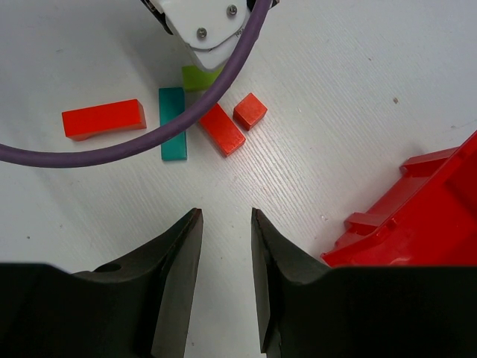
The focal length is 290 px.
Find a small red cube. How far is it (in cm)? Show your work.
Position in the image: (249, 111)
Endpoints: (238, 123), (260, 101)
Apparent span = √((260 − 238)² + (123 − 101)²) = 31 px
True span ≈ 3.1 cm
Depth = focal length × true span ÷ apparent span = 290 × 3.1 ÷ 31 = 29.0 cm
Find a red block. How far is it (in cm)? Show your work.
Position in the image: (83, 123)
Endpoints: (64, 127), (143, 112)
Apparent span = √((143 − 64)² + (127 − 112)²) = 80 px
True span ≈ 7.8 cm
Depth = focal length × true span ÷ apparent span = 290 × 7.8 ÷ 80 = 28.3 cm
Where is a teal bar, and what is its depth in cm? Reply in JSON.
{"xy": [171, 97], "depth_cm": 30.4}
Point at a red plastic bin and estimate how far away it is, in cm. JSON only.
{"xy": [422, 223], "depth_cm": 32.2}
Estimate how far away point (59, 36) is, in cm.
31.3
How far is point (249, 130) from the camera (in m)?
0.319
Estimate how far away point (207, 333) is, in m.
0.304
